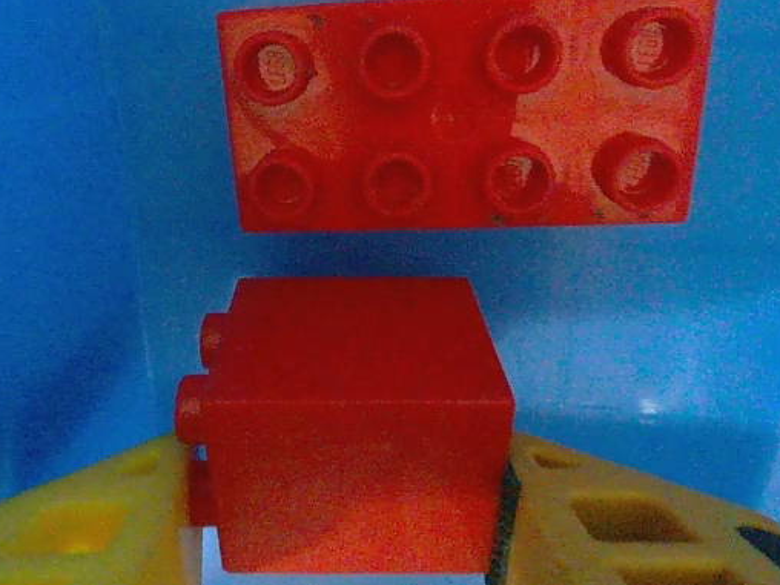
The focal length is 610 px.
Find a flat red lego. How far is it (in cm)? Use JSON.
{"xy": [467, 109], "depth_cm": 8.1}
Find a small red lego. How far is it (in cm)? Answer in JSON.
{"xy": [352, 424], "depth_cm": 7.3}
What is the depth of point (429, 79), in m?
0.081
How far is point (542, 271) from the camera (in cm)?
10.9
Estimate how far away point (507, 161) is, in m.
0.085
